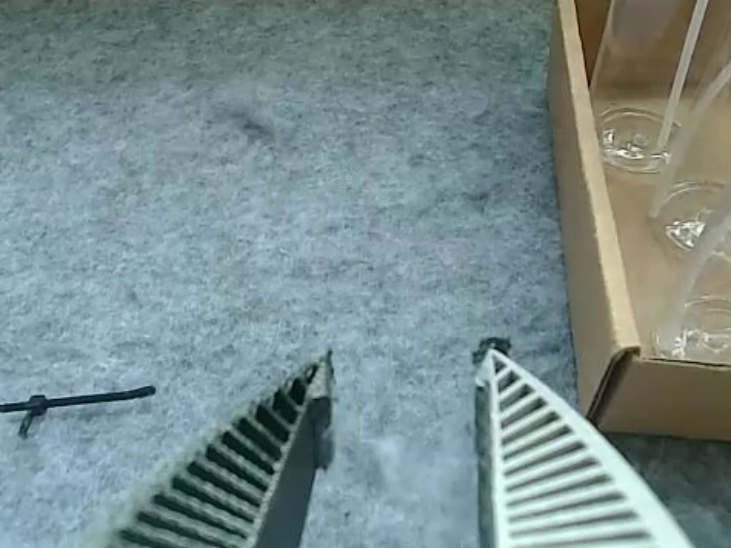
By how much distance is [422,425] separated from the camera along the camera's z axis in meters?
0.191

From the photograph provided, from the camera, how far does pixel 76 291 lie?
8.89 inches

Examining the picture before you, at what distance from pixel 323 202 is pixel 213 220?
0.039m

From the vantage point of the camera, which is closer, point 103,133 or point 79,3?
point 103,133

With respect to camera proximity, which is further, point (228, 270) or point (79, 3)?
point (79, 3)

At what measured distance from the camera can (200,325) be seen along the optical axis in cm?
21.5

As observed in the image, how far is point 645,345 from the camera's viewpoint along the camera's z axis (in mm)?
203

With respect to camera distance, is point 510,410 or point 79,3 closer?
point 510,410

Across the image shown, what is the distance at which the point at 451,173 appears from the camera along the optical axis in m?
0.251

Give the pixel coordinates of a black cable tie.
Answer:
(16, 408)

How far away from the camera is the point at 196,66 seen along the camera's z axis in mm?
297

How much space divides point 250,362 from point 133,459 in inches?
1.64

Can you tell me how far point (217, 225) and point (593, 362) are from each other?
0.433ft

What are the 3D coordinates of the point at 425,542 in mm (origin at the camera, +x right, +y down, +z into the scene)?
(15, 66, 173)

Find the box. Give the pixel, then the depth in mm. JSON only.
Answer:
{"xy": [584, 214], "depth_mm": 195}

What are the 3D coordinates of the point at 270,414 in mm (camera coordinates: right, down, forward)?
(-16, 23, 113)

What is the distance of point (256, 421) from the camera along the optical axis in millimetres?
109

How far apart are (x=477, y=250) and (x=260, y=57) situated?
137mm

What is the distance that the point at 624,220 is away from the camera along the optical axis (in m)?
0.233
